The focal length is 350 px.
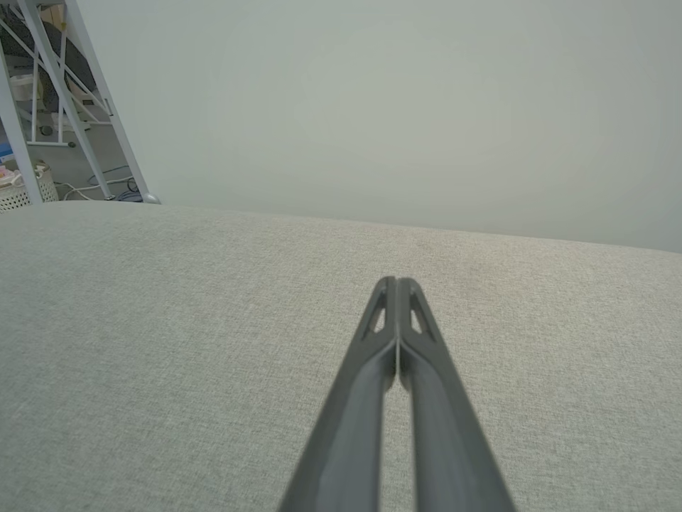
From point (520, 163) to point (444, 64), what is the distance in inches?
8.16

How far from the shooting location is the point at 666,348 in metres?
0.259

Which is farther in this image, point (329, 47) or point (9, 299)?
point (329, 47)

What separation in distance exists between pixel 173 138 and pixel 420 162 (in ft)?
1.711

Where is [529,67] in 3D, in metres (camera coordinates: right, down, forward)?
(0.279, -0.281, 0.481)

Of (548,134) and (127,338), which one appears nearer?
(127,338)

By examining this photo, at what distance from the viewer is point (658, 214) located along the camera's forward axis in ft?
1.747

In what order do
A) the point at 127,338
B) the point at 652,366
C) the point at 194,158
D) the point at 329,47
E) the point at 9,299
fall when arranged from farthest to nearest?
1. the point at 194,158
2. the point at 329,47
3. the point at 9,299
4. the point at 127,338
5. the point at 652,366

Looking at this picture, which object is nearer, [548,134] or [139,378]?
[139,378]

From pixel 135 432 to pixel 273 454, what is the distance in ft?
0.319

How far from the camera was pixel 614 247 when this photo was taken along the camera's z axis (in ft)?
1.330

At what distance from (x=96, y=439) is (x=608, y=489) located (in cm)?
32.6

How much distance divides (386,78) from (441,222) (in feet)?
0.920

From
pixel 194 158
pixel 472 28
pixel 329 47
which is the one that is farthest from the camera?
pixel 194 158

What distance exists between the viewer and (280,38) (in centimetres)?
58.1

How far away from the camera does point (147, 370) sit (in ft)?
0.933

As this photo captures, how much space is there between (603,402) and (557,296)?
116 mm

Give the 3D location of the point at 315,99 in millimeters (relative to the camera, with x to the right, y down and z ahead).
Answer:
(-44, -274, 621)

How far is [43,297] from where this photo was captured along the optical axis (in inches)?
14.56

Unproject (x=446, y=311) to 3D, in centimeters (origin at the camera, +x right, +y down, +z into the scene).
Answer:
(9.6, 5.1, 31.0)

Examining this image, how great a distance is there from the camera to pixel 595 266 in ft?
1.192

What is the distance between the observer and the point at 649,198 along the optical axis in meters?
0.524

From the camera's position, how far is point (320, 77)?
594 mm
